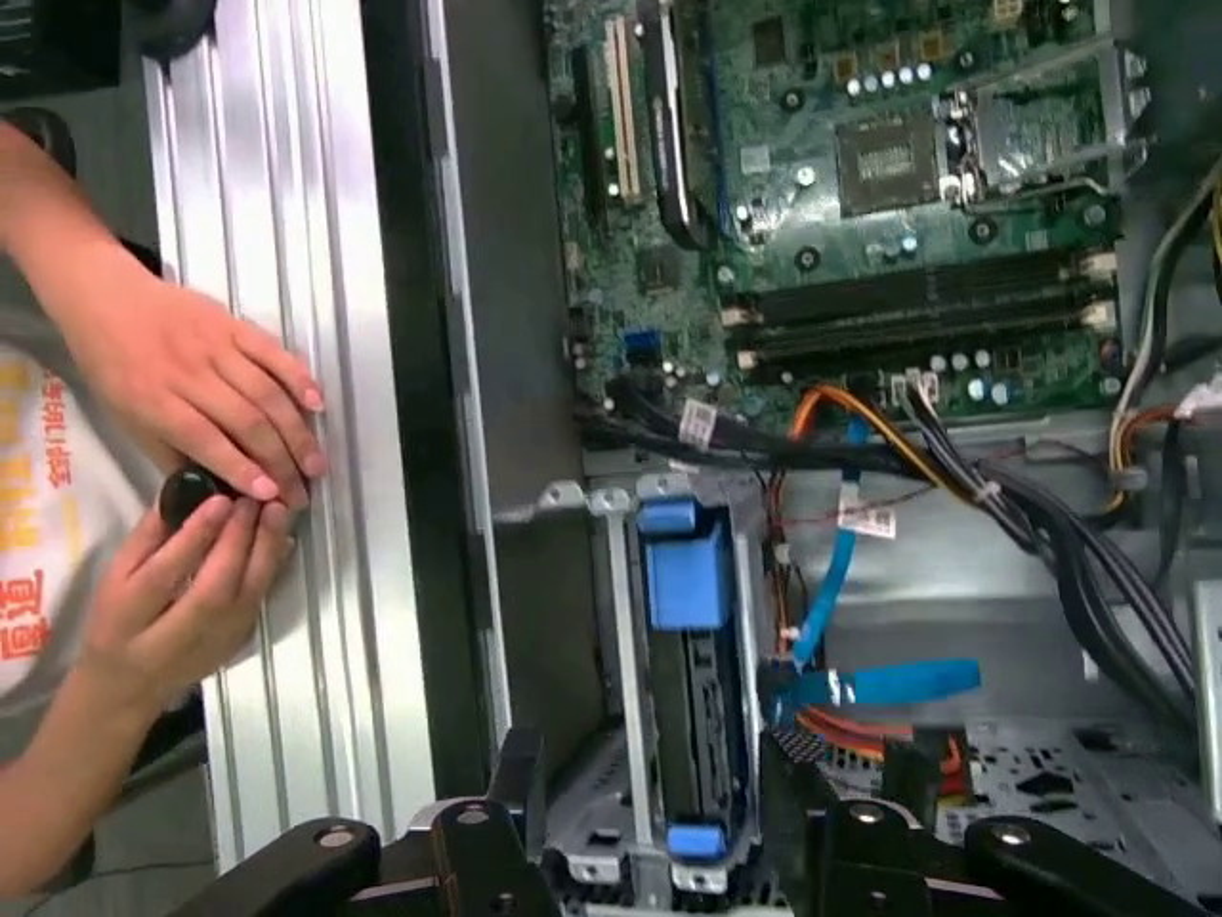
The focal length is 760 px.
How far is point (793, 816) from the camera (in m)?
0.125
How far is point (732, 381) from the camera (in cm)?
36.5
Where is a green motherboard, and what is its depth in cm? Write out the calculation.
Pixel: (892, 180)
Opposite edges: (561, 216), (1115, 201)
Size in the image = √((1115 - 561)² + (216 - 201)²) = 554 px
Actual size ≈ 24.9 cm
Distance from the camera = focal length × actual size / size in the image = 760 × 24.9 / 554 = 34.2 cm
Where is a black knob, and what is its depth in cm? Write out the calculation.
Pixel: (188, 488)
Opposite edges: (159, 510), (216, 478)
Size in the image = √((216 - 159)² + (510 - 478)²) = 65 px
Actual size ≈ 3.9 cm
Distance from the camera = focal length × actual size / size in the image = 760 × 3.9 / 65 = 45.6 cm
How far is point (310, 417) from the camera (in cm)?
46.2
